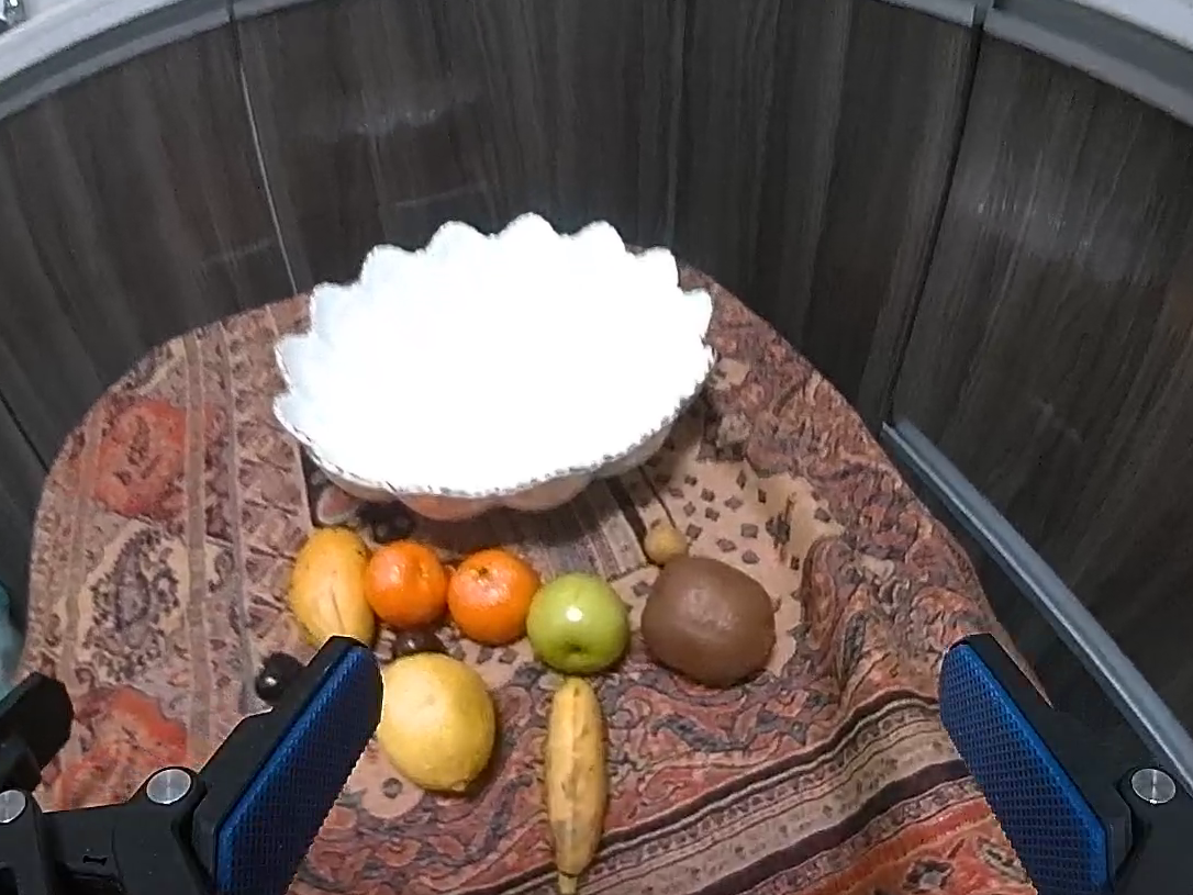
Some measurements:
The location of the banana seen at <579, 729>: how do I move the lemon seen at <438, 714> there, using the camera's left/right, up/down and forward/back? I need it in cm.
5.7 cm right; 1.2 cm down; 1.9 cm forward
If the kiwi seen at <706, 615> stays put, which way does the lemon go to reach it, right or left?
Right
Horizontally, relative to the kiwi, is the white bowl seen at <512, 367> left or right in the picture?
Left
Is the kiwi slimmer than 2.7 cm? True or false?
False
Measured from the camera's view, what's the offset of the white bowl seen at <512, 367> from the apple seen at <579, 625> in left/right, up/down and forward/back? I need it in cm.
7.0 cm left; 13.7 cm up; 18.1 cm forward
